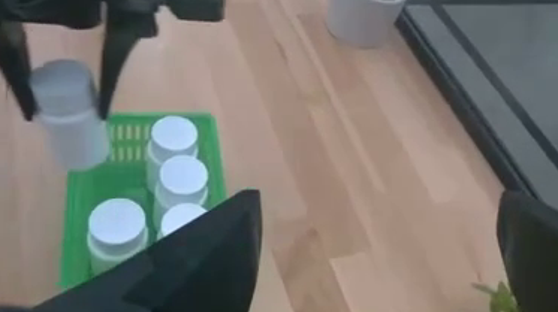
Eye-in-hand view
How far off is the white plant pot located at (x=362, y=15) from whoever took this picture? 616 mm
Depth reading at the green basket? 425 mm
From the image, estimate how long the bottle located at (x=63, y=82) really is. 78 mm
how far away is the bottle located at (x=63, y=82) from the camera in this shot 294 mm
